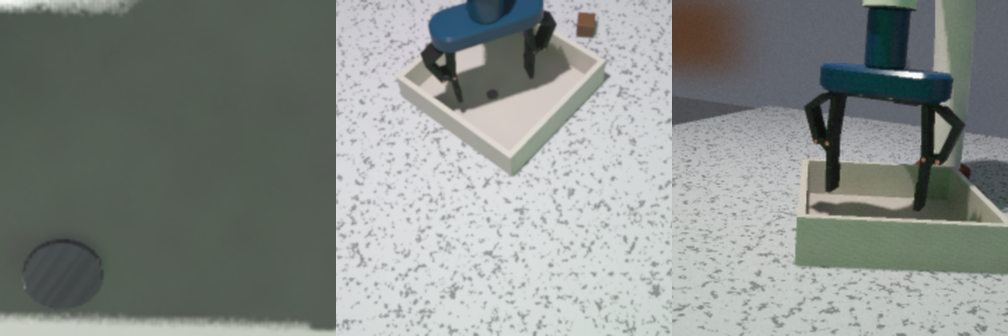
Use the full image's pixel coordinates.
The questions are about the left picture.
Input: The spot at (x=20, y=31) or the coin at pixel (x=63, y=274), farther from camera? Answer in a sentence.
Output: When the spot at (x=20, y=31) and the coin at pixel (x=63, y=274) are compared by camera distance, the farther is the coin at pixel (x=63, y=274).
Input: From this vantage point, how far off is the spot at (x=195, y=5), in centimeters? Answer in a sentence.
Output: The camera is separated from the spot at (x=195, y=5) by 14.0 centimeters.
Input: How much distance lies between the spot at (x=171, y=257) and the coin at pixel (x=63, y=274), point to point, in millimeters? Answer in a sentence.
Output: distance from the spot at (x=171, y=257) to the coin at pixel (x=63, y=274) is roughly 24 millimeters
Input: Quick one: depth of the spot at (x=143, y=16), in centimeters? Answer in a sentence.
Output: The z-distance from the camera to the spot at (x=143, y=16) is 13.9 centimeters.
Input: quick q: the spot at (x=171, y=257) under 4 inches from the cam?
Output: No
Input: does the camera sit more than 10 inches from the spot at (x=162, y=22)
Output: No
